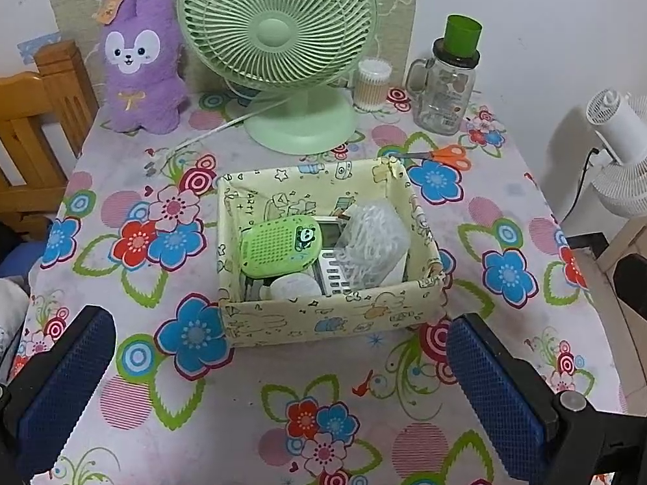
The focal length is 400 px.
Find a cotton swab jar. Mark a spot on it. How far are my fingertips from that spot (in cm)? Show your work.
Where the fingertips would meet: pixel (277, 299), depth ≈ 13.1 cm
Cotton swab jar: pixel (372, 84), depth ≈ 60.2 cm
Forward = object depth - fingertip depth = 60.2 - 13.1 = 47.1 cm
Right of the fingertips ≈ 14.9 cm
Down from the fingertips ≈ -21.1 cm
Total distance = √(forward² + right² + down²) = √(47.1² + 14.9² + (-21.1)²) = 53.7 cm
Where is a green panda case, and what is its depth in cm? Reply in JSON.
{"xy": [282, 247], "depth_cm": 41.9}
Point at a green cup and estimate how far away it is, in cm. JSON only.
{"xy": [462, 36], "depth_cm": 47.5}
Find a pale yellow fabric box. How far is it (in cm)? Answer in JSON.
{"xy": [333, 317], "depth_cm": 33.7}
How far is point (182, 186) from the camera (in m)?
0.536
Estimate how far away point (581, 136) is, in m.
0.805
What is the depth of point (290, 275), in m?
0.397
